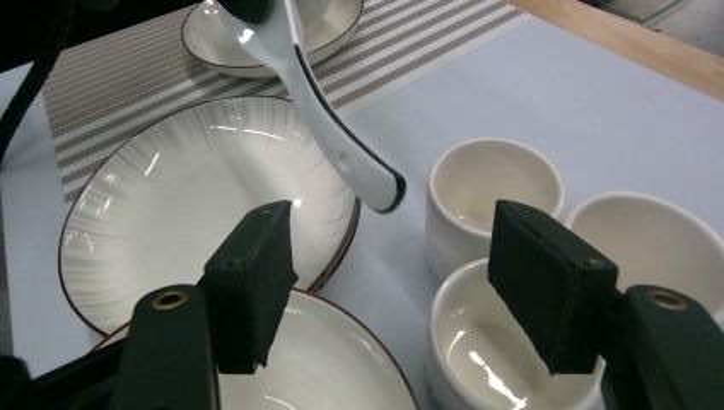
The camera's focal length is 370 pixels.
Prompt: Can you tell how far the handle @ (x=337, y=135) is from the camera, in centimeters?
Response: Roughly 12 centimeters.

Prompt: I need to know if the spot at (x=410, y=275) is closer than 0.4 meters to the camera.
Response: Yes.

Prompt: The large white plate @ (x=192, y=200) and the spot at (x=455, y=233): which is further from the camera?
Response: The large white plate @ (x=192, y=200).

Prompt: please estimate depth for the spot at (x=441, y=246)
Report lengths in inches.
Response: Roughly 7 inches.

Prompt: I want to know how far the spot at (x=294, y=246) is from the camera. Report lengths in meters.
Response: Roughly 0.23 meters.

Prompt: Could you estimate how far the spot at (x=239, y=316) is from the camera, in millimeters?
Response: Roughly 67 millimeters.

